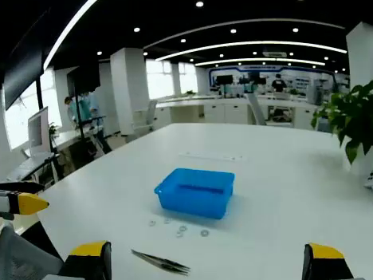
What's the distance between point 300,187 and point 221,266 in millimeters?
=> approx. 307 mm
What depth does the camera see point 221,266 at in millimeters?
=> approx. 207 mm
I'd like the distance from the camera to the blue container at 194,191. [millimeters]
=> approx. 418 mm
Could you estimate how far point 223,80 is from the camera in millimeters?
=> approx. 5044 mm
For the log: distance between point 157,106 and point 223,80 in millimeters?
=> approx. 2633 mm
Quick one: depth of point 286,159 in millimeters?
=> approx. 536 mm
